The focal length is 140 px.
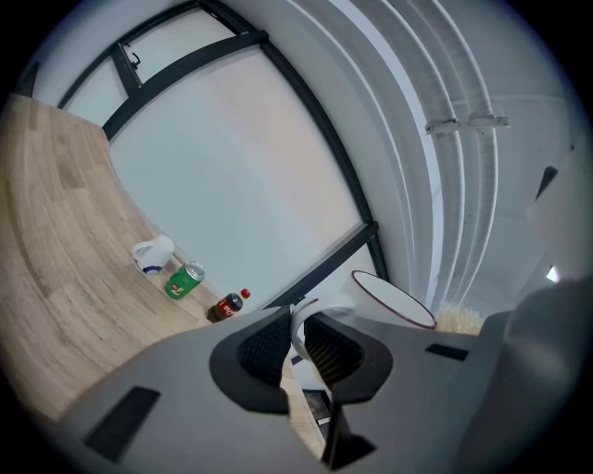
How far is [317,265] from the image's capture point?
1063 millimetres

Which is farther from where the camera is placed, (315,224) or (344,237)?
(344,237)

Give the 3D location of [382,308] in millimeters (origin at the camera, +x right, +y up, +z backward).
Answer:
(54, -44, -75)

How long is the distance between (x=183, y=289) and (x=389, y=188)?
1.100m

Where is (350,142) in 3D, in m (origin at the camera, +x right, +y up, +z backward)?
(0.350, 0.620, -0.761)

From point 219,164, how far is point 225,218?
31.1 centimetres

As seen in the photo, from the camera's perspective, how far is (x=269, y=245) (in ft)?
2.970

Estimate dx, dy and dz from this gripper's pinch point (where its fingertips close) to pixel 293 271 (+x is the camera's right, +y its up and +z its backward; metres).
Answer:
(-0.028, -0.193, -0.922)

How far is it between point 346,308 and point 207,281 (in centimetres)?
57.6

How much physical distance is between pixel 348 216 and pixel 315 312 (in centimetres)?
108.5

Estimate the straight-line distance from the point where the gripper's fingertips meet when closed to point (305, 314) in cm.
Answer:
1.7

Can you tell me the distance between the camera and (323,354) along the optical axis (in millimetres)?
74

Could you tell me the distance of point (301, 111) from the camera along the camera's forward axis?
2.346 ft

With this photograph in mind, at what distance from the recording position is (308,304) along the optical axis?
9.7cm

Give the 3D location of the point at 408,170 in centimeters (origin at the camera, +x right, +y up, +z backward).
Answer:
(72.4, 44.1, -71.2)

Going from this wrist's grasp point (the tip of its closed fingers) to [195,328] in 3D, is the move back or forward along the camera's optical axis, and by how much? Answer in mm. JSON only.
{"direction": "forward", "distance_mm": 190}

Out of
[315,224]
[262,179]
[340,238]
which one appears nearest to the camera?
[262,179]

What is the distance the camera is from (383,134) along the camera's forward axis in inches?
22.81

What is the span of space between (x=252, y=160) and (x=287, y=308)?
2.737 ft

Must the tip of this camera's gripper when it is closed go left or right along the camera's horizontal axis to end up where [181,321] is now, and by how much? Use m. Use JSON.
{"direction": "left", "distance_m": 0.304}

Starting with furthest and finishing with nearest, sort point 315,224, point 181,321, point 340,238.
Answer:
point 340,238 → point 315,224 → point 181,321

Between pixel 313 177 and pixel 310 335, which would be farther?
pixel 313 177

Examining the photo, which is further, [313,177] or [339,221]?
[339,221]

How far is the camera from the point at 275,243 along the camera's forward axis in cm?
91.8

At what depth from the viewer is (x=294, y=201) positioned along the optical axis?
88.1cm

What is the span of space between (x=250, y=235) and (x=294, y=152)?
58.5cm

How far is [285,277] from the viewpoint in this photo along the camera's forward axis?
1.022 meters
